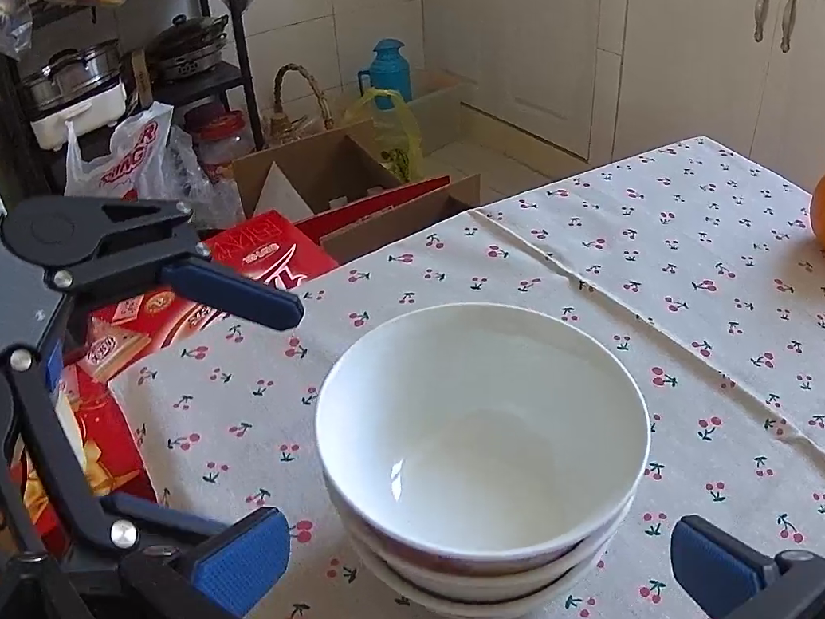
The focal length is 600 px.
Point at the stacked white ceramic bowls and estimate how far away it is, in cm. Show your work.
Position in the image: (483, 455)
Edges: (397, 593), (547, 315)
Apparent size = √((547 - 397)² + (593 - 315)²) = 316 px
Actual size ≈ 11.2 cm
Depth = focal length × actual size / apparent size = 600 × 11.2 / 316 = 21.3 cm
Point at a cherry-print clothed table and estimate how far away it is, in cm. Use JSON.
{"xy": [782, 392], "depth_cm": 32.5}
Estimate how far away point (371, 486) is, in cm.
19.7
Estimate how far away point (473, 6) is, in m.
1.53
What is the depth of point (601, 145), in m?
1.43
